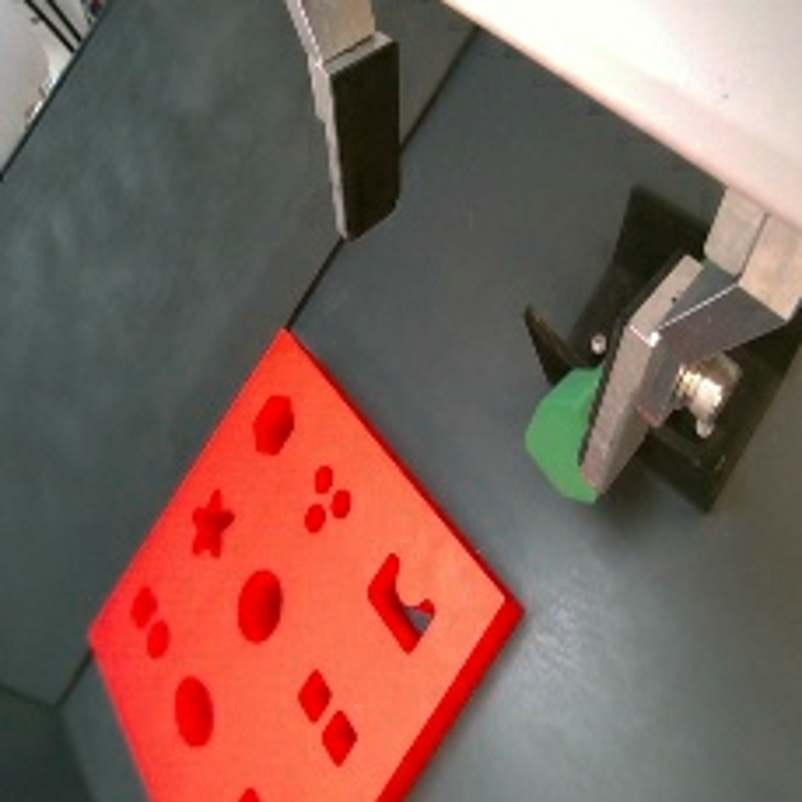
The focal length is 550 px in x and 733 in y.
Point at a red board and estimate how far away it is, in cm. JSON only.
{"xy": [295, 635], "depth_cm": 34.7}
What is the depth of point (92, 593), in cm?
46.1
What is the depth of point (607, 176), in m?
0.401
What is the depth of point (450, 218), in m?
0.444
